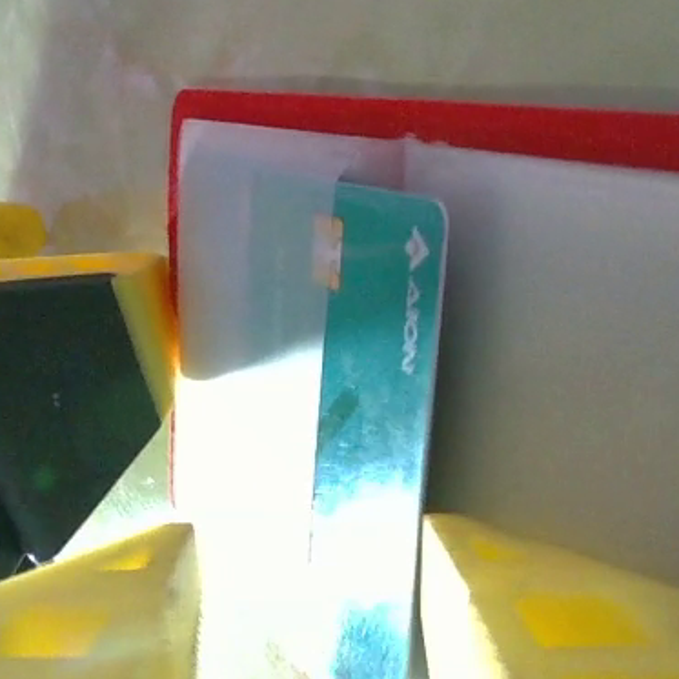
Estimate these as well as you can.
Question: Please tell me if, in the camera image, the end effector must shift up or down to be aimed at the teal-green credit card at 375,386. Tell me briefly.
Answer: It's up.

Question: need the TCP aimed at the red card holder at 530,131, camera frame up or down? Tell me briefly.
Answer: Up, as the camera sees it.

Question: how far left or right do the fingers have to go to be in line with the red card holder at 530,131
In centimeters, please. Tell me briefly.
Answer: Roughly 2.8 cm to the right for the red card holder at 530,131.

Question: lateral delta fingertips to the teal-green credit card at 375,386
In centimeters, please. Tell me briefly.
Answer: Best guess: 1.0 cm to the right.

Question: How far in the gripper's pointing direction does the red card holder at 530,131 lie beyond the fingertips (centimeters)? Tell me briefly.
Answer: Around 2.2 cm to go.

